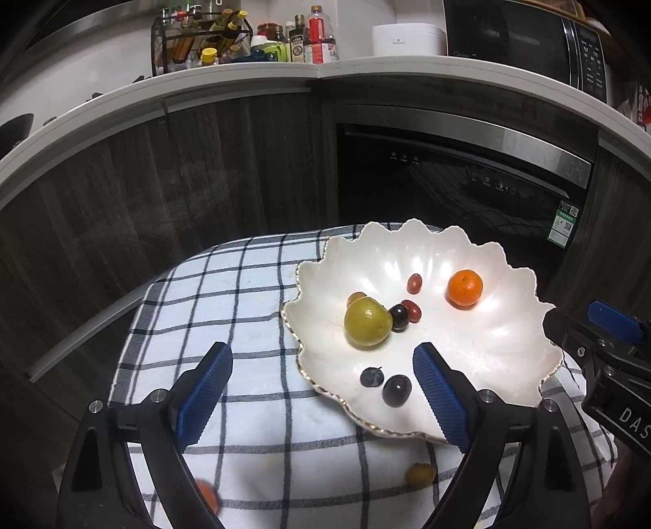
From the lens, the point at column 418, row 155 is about 457 mm away.
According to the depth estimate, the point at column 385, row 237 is 325 mm from the camera.
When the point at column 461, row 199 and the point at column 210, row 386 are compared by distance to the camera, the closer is the point at column 210, row 386.
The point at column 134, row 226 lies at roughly 370 mm from the camera.
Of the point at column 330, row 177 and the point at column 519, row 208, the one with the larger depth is the point at column 330, row 177.
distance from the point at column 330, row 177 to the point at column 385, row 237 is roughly 418 mm
